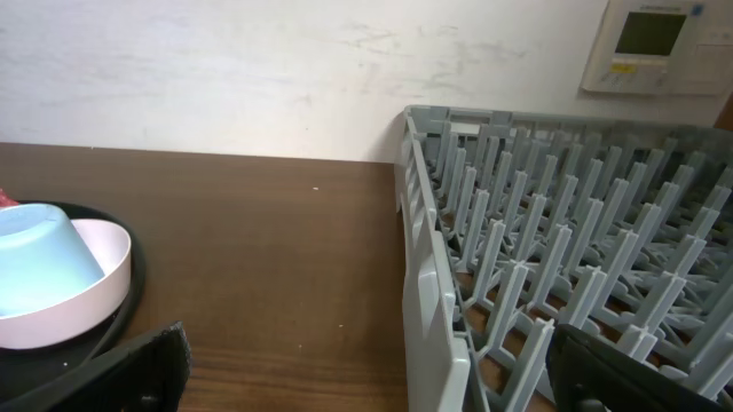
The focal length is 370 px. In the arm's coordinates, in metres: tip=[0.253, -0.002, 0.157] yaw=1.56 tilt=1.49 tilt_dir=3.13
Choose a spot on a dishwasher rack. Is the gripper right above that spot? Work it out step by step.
Dishwasher rack: at (578, 253)
Going straight down, the gripper lands: below the picture
Gap right in the picture ≈ 0.223 m
Gap up in the picture ≈ 0.239 m
Picture right, in the arm's axes = (cos(yaw), sin(yaw)) = (cos(1.56), sin(1.56)) = (0.011, 1.000)
Picture up, in the arm's axes = (-sin(yaw), cos(yaw)) = (-1.000, 0.011)
Move = gap right · picture right + gap up · picture up = 0.223 · (0.011, 1.000) + 0.239 · (-1.000, 0.011) = (-0.237, 0.226) m
Target = tip + move = (0.253, -0.002) + (-0.237, 0.226) = (0.016, 0.224) m
Distance to move = √((-0.237)² + 0.226²) = 0.327 m
Lined up (within 0.02 m)? 0.327 ≥ 0.02, so no
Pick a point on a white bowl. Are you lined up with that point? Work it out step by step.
White bowl: at (34, 330)
Going straight down, the gripper lands: below the picture
Gap right in the picture ≈ -0.225 m
Gap up in the picture ≈ 0.115 m
Picture right, in the arm's axes = (cos(yaw), sin(yaw)) = (cos(1.56), sin(1.56)) = (0.011, 1.000)
Picture up, in the arm's axes = (-sin(yaw), cos(yaw)) = (-1.000, 0.011)
Move = gap right · picture right + gap up · picture up = -0.225 · (0.011, 1.000) + 0.115 · (-1.000, 0.011) = (-0.117, -0.224) m
Target = tip + move = (0.253, -0.002) + (-0.117, -0.224) = (0.136, -0.226) m
Distance to move = √((-0.117)² + (-0.224)²) = 0.253 m
Lined up (within 0.02 m)? 0.253 ≥ 0.02, so no
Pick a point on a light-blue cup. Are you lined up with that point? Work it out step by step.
Light-blue cup: at (49, 267)
Going straight down, the gripper lands: below the picture
Gap right in the picture ≈ -0.222 m
Gap up in the picture ≈ 0.141 m
Picture right, in the arm's axes = (cos(yaw), sin(yaw)) = (cos(1.56), sin(1.56)) = (0.011, 1.000)
Picture up, in the arm's axes = (-sin(yaw), cos(yaw)) = (-1.000, 0.011)
Move = gap right · picture right + gap up · picture up = -0.222 · (0.011, 1.000) + 0.141 · (-1.000, 0.011) = (-0.143, -0.220) m
Target = tip + move = (0.253, -0.002) + (-0.143, -0.220) = (0.110, -0.222) m
Distance to move = √((-0.143)² + (-0.220)²) = 0.262 m
Lined up (within 0.02 m)? 0.262 ≥ 0.02, so no
